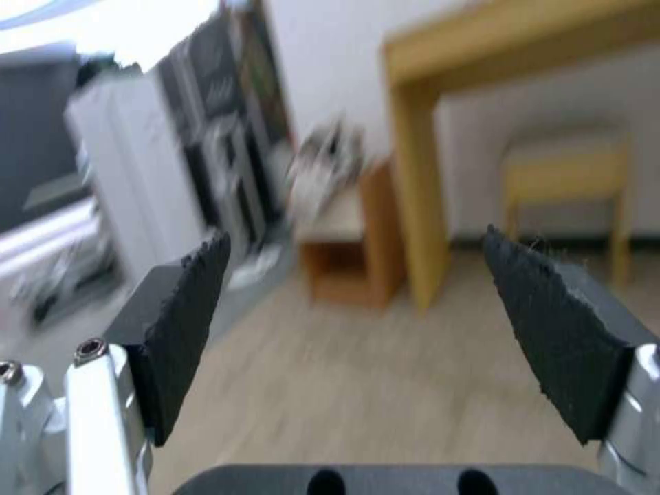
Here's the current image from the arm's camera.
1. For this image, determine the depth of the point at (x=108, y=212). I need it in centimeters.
206.8 centimeters.
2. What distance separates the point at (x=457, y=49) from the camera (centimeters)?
100.3 centimeters.
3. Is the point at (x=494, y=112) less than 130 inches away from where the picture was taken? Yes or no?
Yes.
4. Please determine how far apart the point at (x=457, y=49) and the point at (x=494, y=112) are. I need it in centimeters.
50.4 centimeters.
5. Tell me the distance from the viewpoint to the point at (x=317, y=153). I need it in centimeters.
139.2 centimeters.
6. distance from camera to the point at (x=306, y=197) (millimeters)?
1372 millimeters.
